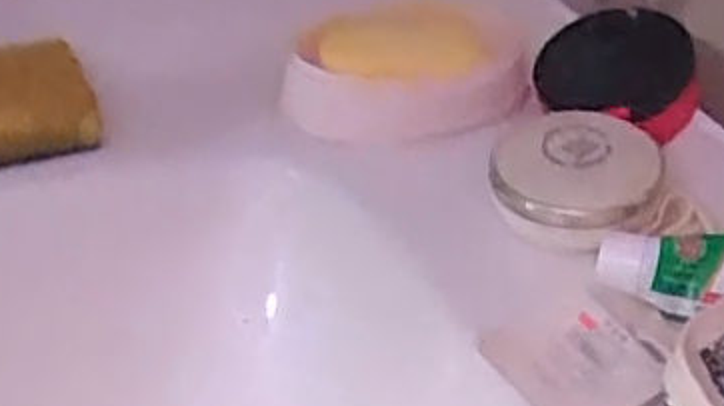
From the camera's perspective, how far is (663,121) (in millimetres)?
492

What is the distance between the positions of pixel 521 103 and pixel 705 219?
0.104 metres

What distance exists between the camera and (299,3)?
0.551 m

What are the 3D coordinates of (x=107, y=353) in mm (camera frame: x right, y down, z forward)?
(-110, 65, 489)

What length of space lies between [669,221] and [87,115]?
25.4 centimetres

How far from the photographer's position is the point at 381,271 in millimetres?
468

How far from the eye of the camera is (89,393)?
489 millimetres

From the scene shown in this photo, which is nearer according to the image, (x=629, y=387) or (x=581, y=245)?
(x=629, y=387)

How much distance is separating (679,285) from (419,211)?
0.116 meters

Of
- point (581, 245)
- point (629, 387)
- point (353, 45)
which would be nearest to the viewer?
point (629, 387)

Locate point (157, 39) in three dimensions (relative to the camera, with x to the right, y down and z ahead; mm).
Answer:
(-96, -77, 533)

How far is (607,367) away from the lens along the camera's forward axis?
1.322 ft

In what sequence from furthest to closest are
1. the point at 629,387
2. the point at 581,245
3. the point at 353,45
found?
the point at 353,45
the point at 581,245
the point at 629,387

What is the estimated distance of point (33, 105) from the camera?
0.485 metres

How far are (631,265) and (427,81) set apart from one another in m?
0.138

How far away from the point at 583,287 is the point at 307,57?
0.574 ft

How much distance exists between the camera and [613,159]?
455mm

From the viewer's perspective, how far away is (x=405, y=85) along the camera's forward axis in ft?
1.660

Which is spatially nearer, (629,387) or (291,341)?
(629,387)

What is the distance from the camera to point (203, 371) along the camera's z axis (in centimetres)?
48.9

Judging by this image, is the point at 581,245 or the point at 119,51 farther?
the point at 119,51

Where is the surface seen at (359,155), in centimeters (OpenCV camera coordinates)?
(-0.1, -2.2, 51.0)

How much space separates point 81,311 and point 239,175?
9.1cm
